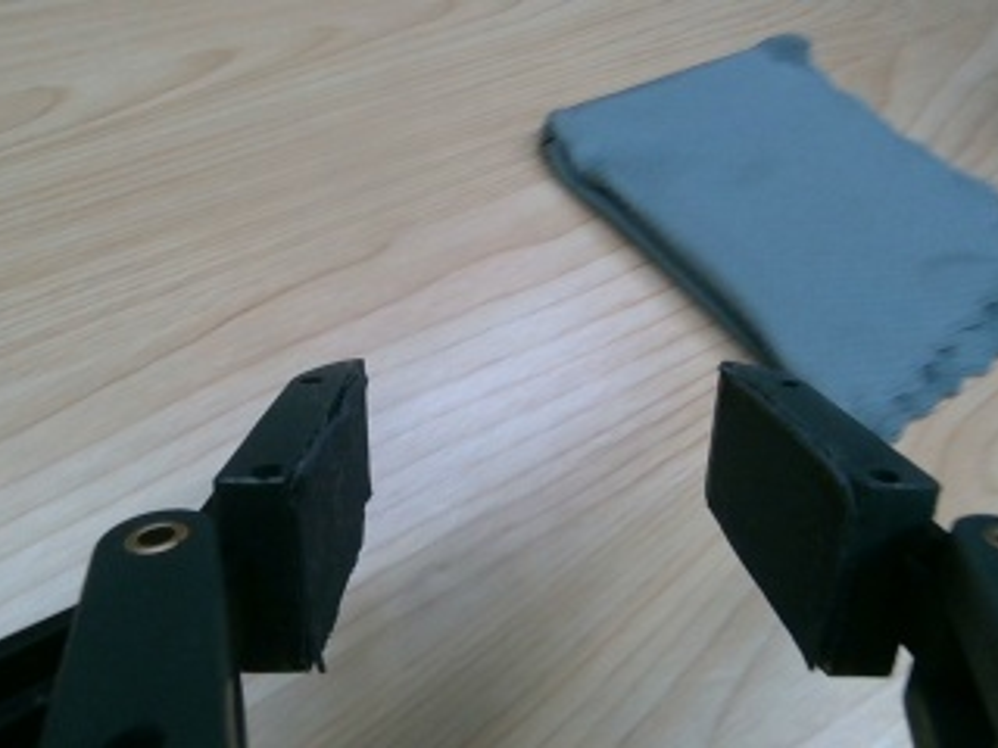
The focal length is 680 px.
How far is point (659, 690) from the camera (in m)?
0.118
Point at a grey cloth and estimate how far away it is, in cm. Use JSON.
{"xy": [865, 263], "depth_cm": 19.0}
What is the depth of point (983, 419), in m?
0.165
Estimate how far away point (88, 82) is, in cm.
19.1
